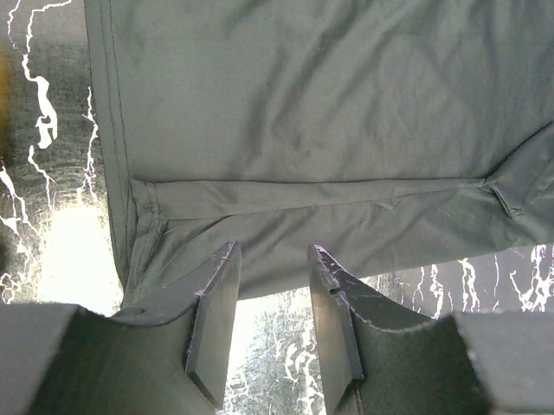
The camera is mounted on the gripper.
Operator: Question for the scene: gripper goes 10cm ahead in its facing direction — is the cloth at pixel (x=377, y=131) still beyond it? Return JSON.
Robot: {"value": true}
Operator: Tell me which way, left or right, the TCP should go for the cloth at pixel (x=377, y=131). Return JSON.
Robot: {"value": "right"}
